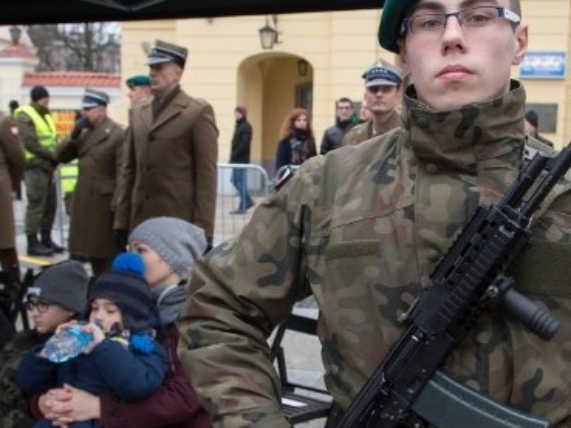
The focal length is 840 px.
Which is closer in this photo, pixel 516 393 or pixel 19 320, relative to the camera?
pixel 516 393

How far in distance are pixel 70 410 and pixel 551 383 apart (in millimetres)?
1795

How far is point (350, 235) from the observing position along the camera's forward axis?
5.28 feet

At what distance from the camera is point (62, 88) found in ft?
75.9

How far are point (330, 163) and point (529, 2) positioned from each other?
58.3ft

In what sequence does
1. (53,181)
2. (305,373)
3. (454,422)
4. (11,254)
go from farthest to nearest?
(53,181) → (11,254) → (305,373) → (454,422)

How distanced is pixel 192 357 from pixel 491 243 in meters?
0.64

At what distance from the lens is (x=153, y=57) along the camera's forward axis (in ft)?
19.1

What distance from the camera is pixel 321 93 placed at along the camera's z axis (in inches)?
775

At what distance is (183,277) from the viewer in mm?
3313

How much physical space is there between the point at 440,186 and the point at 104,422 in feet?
5.37

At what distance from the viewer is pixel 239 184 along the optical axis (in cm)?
1160

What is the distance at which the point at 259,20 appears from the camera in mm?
19574

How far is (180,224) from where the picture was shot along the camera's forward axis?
346cm

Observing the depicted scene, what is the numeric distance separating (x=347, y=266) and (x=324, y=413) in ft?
7.23

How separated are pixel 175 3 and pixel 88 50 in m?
27.8

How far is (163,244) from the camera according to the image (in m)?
3.31

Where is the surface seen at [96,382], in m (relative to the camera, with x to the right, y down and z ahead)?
(-0.63, 0.57, 2.83)

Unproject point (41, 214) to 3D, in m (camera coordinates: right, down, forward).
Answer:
(-3.22, 0.01, 11.41)

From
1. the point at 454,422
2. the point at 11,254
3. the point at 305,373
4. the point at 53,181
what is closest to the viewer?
the point at 454,422

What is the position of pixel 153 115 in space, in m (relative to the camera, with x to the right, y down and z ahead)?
(-0.91, -0.68, 6.02)

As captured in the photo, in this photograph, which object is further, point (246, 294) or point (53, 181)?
point (53, 181)
